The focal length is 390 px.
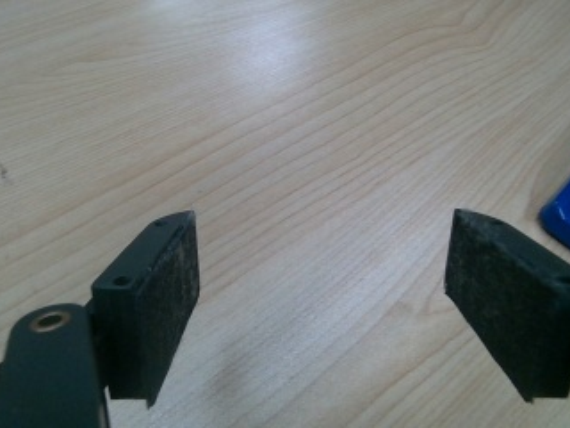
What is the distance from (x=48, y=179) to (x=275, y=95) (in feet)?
0.40

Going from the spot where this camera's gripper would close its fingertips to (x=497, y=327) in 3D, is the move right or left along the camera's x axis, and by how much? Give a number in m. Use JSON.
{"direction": "right", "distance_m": 0.036}

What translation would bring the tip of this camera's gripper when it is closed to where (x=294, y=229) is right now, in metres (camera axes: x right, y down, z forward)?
(-0.005, 0.000, 0.056)

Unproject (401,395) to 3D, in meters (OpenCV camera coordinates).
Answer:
(0.040, 0.062, 0.133)

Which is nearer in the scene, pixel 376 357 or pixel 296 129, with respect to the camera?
pixel 376 357

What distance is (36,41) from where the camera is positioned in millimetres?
241

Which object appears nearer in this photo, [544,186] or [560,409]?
[560,409]

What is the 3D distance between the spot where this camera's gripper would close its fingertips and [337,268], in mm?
50

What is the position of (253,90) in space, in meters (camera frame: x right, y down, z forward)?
(-0.018, -0.071, 0.219)

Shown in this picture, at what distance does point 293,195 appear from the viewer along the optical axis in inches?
7.05

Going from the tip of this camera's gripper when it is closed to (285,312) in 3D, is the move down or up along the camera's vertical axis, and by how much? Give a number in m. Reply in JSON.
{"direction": "down", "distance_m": 0.031}

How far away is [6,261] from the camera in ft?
0.51

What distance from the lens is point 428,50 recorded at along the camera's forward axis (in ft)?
0.80

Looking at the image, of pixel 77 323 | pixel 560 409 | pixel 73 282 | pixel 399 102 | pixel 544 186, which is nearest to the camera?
pixel 77 323

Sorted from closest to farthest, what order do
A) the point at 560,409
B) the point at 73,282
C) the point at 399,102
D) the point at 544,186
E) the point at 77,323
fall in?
the point at 77,323 < the point at 560,409 < the point at 73,282 < the point at 544,186 < the point at 399,102

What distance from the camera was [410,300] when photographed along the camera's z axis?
0.15m

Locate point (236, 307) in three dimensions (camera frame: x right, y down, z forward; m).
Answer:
(-0.019, 0.036, 0.149)

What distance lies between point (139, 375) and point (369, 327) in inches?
3.86

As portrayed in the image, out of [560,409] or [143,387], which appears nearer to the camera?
[143,387]

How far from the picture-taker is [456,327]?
14.6 cm

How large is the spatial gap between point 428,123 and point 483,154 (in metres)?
0.03

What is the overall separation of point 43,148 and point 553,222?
0.24m

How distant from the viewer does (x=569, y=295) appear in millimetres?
65

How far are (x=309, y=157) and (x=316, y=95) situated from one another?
0.155 feet

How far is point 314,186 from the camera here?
7.16 inches

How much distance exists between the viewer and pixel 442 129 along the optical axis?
0.20m

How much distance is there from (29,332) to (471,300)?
0.302 ft
